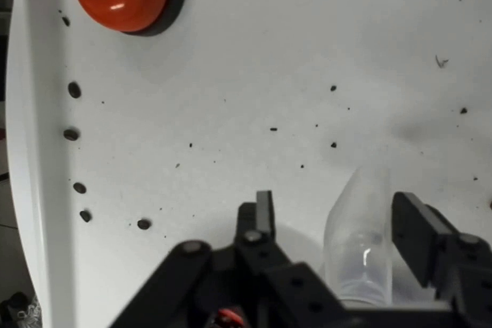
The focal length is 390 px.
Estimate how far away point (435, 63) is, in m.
0.208
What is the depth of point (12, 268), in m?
1.778
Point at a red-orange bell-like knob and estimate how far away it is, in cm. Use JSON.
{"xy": [133, 6], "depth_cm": 23.1}
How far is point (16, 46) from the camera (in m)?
0.327
